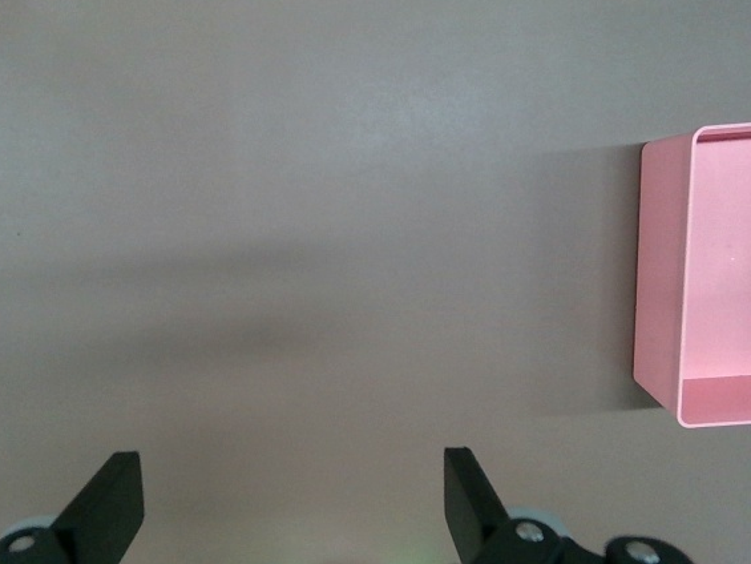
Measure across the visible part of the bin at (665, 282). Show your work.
Physical span ≈ 31.6 cm
Edges: (691, 133), (691, 427)
Span in the image = 427 - 133 = 294 px
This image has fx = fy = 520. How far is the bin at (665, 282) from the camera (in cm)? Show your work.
Depth = focal length · physical span / span in the image = 520 · 31.6 / 294 = 55.9 cm
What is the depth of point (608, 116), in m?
0.598
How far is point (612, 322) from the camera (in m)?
0.642
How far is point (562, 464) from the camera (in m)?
0.676
